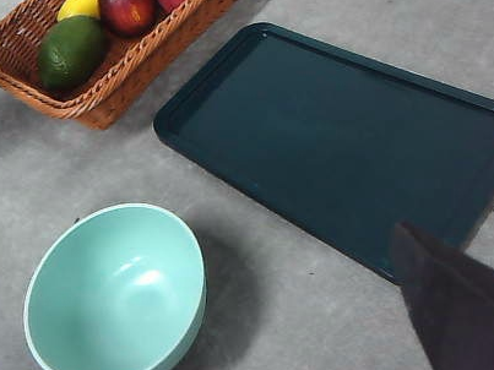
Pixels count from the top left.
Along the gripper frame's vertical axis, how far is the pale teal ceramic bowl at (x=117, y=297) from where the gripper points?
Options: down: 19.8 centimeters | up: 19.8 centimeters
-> down: 19.8 centimeters
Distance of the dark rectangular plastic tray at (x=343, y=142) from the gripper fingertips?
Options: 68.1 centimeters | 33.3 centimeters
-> 33.3 centimeters
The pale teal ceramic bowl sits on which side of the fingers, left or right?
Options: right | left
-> left
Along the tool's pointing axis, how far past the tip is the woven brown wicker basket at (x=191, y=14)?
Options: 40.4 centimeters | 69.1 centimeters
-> 40.4 centimeters
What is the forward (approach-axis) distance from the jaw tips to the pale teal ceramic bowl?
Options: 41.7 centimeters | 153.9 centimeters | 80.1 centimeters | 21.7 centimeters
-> 21.7 centimeters
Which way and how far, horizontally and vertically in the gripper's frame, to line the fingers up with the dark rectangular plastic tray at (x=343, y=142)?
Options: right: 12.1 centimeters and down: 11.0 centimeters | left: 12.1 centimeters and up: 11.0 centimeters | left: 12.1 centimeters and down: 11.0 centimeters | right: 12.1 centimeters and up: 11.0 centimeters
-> right: 12.1 centimeters and down: 11.0 centimeters
